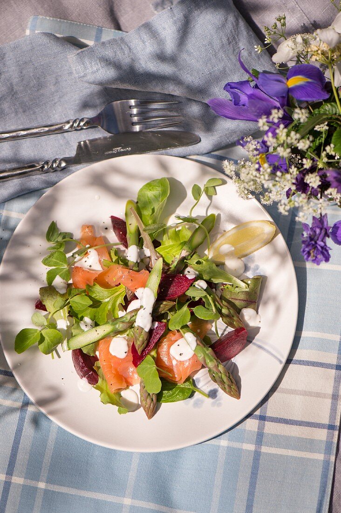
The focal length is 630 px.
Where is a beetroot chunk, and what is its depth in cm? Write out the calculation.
Location: (150, 344)
Edges: (132, 364), (165, 322)
Apparent size = √((165 - 132)² + (364 - 322)²) = 53 px
Physical size ≈ 4.9 cm
Distance = focal length · physical size / apparent size = 630 · 4.9 / 53 = 58.2 cm
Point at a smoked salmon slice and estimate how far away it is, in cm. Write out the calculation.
Location: (117, 367)
Edges: (100, 340), (127, 385)
Apparent size = √((127 - 100)² + (385 - 340)²) = 52 px
Physical size ≈ 4.9 cm
Distance = focal length · physical size / apparent size = 630 · 4.9 / 52 = 59.4 cm
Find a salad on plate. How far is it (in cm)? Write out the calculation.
Location: (149, 301)
Edges: (18, 352), (273, 235)
Apparent size = √((273 - 18)² + (352 - 235)²) = 281 px
Physical size ≈ 26.0 cm
Distance = focal length · physical size / apparent size = 630 · 26.0 / 281 = 58.3 cm
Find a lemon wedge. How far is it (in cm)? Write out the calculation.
Location: (242, 240)
Edges: (208, 255), (275, 226)
Apparent size = √((275 - 208)² + (255 - 226)²) = 73 px
Physical size ≈ 6.8 cm
Distance = focal length · physical size / apparent size = 630 · 6.8 / 73 = 58.7 cm
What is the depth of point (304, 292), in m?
0.61
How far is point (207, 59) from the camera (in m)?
0.59
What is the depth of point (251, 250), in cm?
59.1
